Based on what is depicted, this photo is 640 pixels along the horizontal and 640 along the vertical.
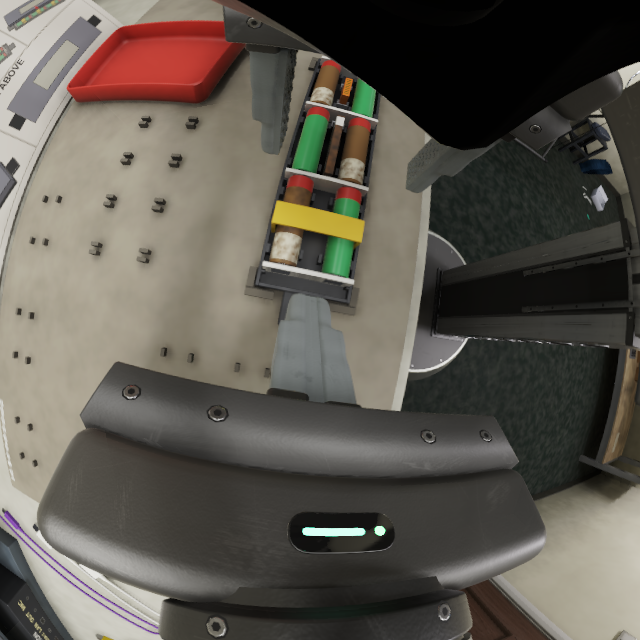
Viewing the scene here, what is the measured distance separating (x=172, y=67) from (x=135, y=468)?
0.33 m

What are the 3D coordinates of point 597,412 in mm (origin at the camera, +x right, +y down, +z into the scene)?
(2261, 754, 1459)

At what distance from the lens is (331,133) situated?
203 millimetres

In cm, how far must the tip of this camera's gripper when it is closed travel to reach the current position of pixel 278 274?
5.5

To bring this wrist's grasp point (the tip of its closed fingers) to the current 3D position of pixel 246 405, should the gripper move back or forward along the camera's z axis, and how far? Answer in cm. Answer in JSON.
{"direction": "back", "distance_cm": 9.2}

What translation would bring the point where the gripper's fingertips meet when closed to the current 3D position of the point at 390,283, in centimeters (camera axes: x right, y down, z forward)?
(6.1, -2.3, 6.0)

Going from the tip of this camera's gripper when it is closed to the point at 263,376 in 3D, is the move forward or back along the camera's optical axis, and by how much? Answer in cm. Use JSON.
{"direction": "forward", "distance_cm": 4.3}

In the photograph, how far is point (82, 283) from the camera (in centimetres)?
17.1

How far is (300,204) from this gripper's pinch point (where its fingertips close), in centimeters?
7.8

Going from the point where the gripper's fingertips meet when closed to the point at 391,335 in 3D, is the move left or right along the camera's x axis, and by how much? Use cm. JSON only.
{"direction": "right", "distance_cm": 6.1}

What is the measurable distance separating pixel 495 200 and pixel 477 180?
14.8cm

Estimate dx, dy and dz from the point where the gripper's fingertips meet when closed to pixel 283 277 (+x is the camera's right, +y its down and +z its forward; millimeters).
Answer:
(-18, -25, 43)

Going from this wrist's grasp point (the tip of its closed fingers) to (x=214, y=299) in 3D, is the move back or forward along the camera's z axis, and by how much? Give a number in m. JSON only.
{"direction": "forward", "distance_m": 0.038}

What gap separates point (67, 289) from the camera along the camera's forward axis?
0.552ft

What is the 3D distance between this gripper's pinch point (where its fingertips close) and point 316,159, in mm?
117

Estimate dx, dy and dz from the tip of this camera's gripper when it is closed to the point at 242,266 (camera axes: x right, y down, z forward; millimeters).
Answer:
(-47, -33, 42)

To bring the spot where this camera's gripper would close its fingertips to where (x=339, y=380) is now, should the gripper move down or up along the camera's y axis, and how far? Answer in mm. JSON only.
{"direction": "down", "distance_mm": 25}

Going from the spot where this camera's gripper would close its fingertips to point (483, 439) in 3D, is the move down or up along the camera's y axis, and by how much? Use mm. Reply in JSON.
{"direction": "down", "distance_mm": 38}

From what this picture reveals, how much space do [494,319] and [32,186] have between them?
2.788ft

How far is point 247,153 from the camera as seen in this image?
19.5 centimetres
